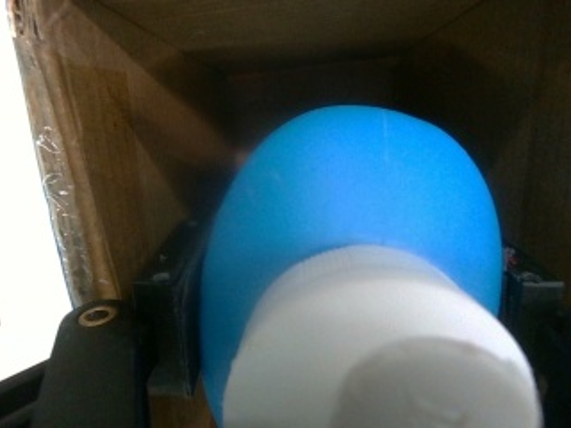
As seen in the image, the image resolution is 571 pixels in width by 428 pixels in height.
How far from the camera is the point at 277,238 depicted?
0.072m

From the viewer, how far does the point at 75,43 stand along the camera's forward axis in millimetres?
69

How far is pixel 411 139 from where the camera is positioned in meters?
0.074

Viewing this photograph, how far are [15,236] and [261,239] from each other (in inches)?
10.26

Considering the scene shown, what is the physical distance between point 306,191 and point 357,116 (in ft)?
0.060

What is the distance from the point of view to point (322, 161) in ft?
0.238

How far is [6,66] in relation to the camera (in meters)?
0.235

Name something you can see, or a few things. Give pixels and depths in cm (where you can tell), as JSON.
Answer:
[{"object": "blue rounded bottle", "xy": [357, 205], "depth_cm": 7.1}, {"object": "box", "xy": [116, 141]}, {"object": "white cap", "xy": [375, 348], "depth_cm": 4.8}]

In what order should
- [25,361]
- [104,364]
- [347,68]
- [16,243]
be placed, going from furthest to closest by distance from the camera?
1. [25,361]
2. [16,243]
3. [347,68]
4. [104,364]

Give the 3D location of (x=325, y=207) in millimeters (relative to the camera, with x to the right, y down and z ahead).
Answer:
(7, -1, 71)

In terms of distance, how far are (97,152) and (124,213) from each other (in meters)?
0.013

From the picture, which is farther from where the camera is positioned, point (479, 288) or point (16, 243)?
point (16, 243)

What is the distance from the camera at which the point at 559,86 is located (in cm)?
8.1

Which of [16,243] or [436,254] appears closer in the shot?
[436,254]

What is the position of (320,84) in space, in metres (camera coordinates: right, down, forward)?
(0.020, -0.075, 0.223)

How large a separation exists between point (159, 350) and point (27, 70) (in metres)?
0.052

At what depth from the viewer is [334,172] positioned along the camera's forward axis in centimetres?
7.2

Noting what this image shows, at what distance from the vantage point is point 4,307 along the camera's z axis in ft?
0.905
